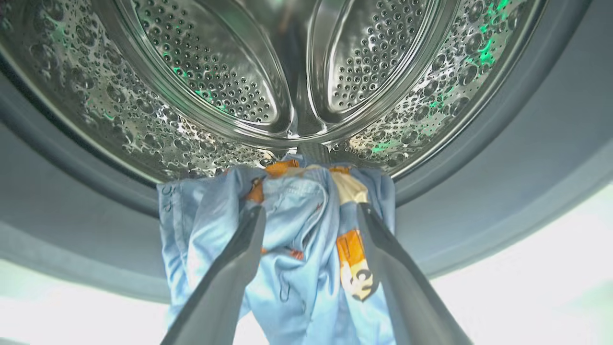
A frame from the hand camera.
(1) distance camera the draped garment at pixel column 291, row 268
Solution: About 15.3 centimetres
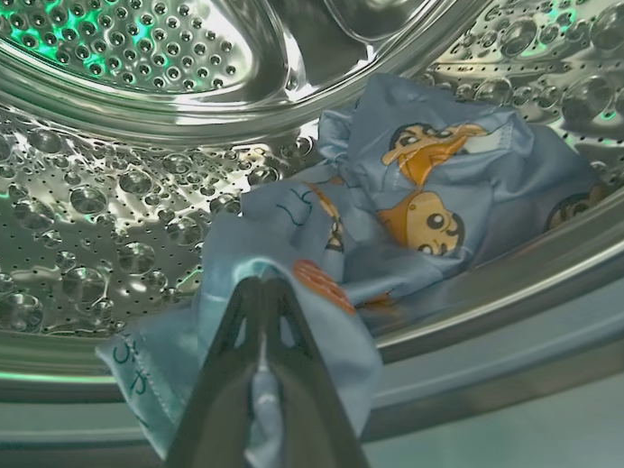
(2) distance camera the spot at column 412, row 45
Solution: About 34.8 centimetres
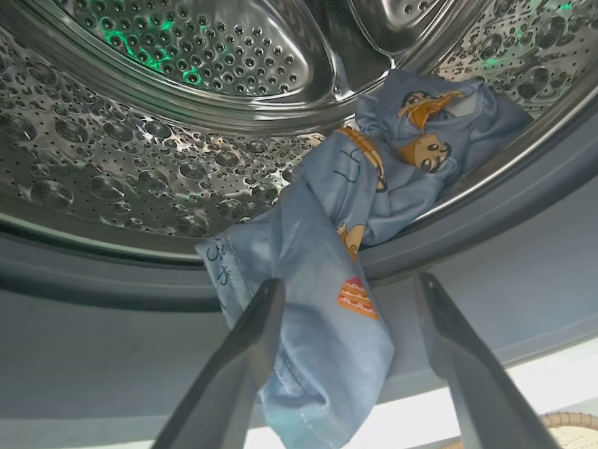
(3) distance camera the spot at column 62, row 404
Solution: About 12.7 centimetres
